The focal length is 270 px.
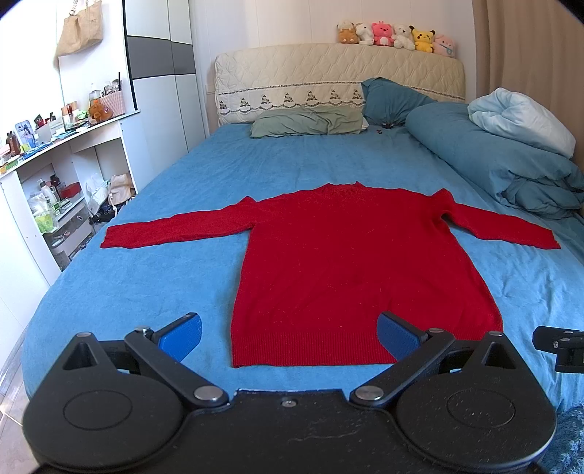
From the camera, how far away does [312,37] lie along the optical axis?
1531 millimetres

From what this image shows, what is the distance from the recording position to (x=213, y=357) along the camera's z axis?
14.13 inches

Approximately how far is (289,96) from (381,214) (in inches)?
55.24

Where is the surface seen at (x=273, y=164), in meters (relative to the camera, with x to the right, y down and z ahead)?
(-0.052, -0.342, 0.982)

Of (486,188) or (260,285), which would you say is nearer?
(260,285)

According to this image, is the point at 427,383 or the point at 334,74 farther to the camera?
the point at 334,74

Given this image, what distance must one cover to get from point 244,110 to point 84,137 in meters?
1.13

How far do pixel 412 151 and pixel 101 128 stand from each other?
1.70m

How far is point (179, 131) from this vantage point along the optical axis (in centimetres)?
168.1

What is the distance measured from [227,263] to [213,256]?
0.139 ft

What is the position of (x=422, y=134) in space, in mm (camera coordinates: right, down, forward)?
(627, -565, 1068)

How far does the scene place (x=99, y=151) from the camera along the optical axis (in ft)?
5.08

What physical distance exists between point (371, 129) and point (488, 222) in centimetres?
104.6

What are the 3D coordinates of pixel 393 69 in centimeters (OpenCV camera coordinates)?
(70.2, -124.3, 139.8)

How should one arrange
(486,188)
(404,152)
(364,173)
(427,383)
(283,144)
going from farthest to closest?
(283,144), (404,152), (364,173), (486,188), (427,383)

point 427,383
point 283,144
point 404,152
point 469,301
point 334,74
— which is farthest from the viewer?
point 334,74

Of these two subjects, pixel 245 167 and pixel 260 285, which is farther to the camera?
pixel 245 167

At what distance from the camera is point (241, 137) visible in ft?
4.60

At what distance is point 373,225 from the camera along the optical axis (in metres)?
0.58

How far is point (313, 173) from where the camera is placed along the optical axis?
88.3 centimetres

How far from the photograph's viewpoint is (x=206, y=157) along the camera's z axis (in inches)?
44.32

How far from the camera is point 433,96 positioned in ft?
4.69

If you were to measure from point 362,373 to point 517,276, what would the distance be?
400 millimetres
